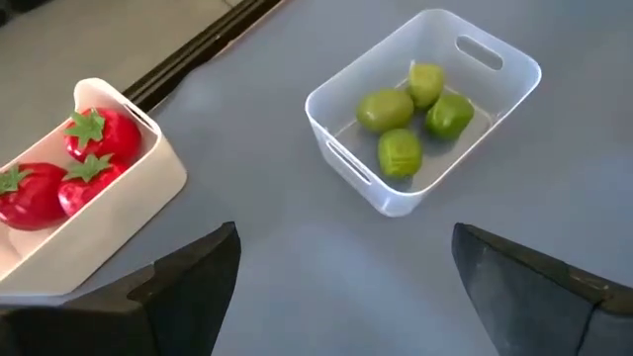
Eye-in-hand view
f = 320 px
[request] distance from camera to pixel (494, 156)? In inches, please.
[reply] 13.8
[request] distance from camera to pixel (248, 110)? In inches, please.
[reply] 15.9
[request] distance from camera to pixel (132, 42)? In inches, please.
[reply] 69.4
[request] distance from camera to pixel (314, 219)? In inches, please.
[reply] 13.3
